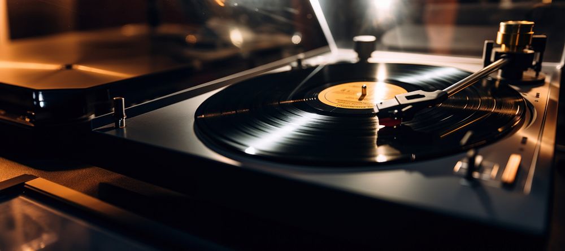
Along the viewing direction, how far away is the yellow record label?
60.9 centimetres.
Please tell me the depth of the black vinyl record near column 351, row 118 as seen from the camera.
49.8 centimetres.
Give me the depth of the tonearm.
57.8 centimetres.
